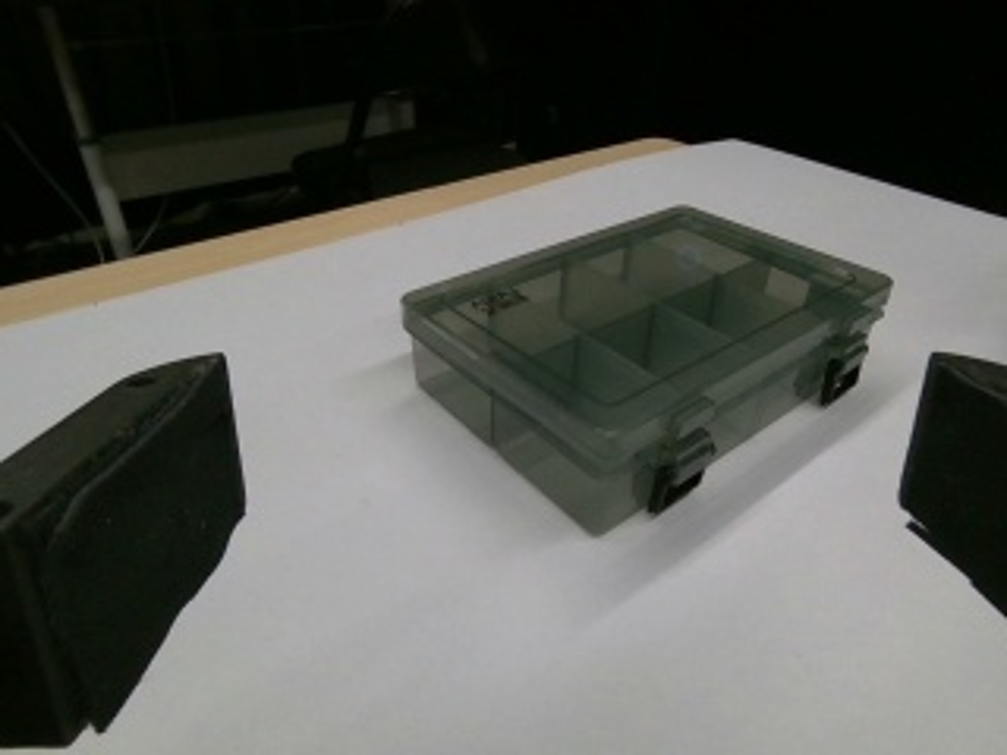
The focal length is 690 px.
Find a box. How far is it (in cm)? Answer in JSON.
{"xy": [659, 382], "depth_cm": 25.2}
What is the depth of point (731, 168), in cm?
61.9
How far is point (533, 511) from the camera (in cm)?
26.6
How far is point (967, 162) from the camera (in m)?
0.811
